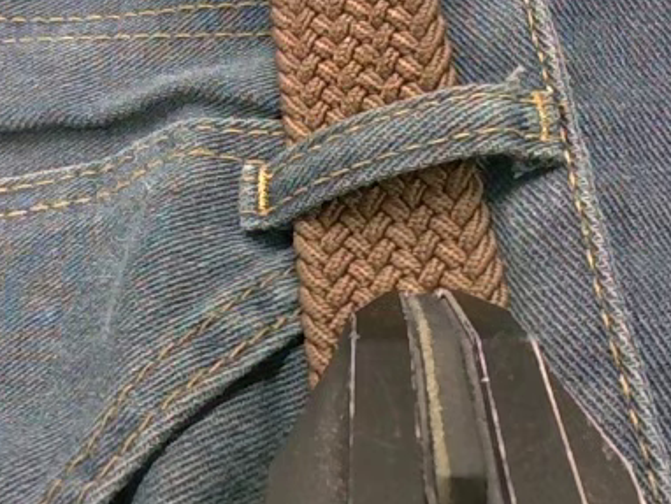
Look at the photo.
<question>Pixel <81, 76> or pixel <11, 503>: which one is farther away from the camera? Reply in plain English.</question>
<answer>For pixel <81, 76> versus pixel <11, 503>, the deeper object is pixel <81, 76>.</answer>
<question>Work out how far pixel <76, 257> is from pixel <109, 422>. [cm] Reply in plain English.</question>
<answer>The 3D distance between pixel <76, 257> and pixel <109, 422> comes to 3.4 centimeters.</answer>
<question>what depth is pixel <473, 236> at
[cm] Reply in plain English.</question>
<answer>Pixel <473, 236> has a depth from the camera of 9.5 centimeters.</answer>
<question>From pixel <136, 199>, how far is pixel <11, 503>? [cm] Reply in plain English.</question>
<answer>A string stretched from pixel <136, 199> to pixel <11, 503> would measure 4.8 centimeters.</answer>
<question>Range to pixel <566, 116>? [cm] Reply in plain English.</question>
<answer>Measured from the camera, pixel <566, 116> is 10.2 centimeters away.</answer>
